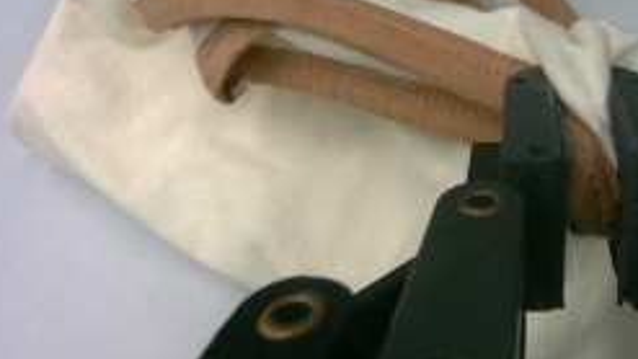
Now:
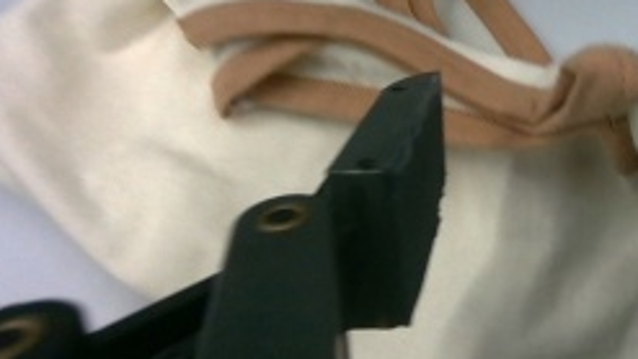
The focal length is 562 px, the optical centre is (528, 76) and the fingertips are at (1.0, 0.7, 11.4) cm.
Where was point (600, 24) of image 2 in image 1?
out of view
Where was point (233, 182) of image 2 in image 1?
[276, 169]
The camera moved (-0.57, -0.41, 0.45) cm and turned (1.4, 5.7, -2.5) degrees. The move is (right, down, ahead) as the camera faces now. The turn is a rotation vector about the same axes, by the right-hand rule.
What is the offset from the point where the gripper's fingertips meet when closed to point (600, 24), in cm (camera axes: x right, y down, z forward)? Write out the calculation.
Same point in image 1: out of view, so can't triangulate
Depth: about 18.8 cm
Right of the camera = (x - centre x) * depth / focal length = (600 - 528) * 18.8 / 562 = 2.4 cm
Down from the camera = (y - centre y) * depth / focal length = (24 - 76) * 18.8 / 562 = -1.7 cm
From the fingertips = (right, down, depth) - fingertips = (2.4, -1.7, 18.8) - (1.0, 0.7, 11.4) = (1.4, -2.4, 7.4) cm
Is that point where the fingertips would close? no
